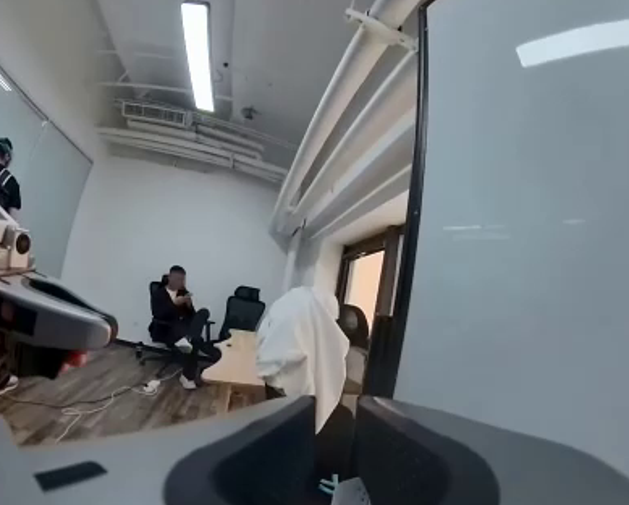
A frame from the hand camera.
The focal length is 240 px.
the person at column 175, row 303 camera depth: 2.5 m.
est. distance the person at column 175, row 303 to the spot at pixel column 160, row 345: 0.8 m.
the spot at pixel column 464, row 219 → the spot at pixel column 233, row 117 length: 3.5 m.
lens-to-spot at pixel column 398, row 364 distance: 0.2 m.
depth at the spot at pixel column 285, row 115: 2.8 m.
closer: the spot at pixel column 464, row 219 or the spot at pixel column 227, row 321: The spot at pixel column 464, row 219.
